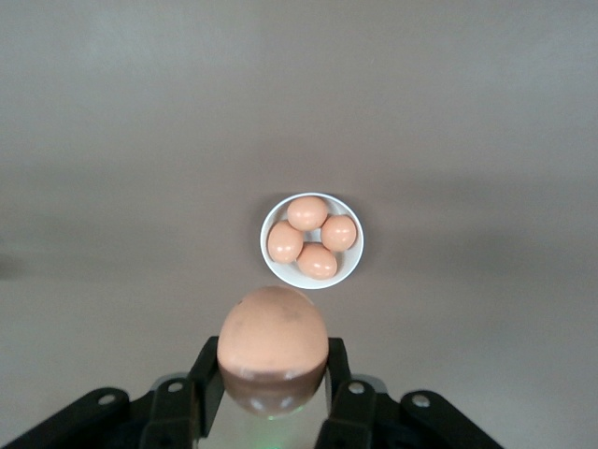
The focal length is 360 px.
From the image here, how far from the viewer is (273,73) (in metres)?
0.403

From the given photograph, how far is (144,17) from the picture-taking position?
38.9cm

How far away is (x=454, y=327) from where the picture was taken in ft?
1.661

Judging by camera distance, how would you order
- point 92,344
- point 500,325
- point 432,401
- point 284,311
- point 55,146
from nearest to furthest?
point 432,401 < point 284,311 < point 55,146 < point 500,325 < point 92,344

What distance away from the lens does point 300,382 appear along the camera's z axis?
0.132 metres

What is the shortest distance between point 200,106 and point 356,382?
14.97 inches

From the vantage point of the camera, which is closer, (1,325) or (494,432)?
(1,325)

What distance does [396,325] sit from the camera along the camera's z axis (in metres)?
0.508

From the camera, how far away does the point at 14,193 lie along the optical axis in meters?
0.463

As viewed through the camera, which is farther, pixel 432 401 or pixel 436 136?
pixel 436 136

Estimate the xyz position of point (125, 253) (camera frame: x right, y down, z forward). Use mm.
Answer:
(-237, 38, 486)

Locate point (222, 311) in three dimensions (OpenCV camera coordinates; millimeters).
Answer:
(-111, 122, 512)

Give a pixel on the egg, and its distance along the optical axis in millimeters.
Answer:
[274, 336], 137 millimeters

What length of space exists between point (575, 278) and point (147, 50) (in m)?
0.601

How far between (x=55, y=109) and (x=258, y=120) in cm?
24.3

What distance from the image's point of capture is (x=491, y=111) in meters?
0.408

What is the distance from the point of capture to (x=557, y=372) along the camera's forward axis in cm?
52.5

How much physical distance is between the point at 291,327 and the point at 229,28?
0.363 m
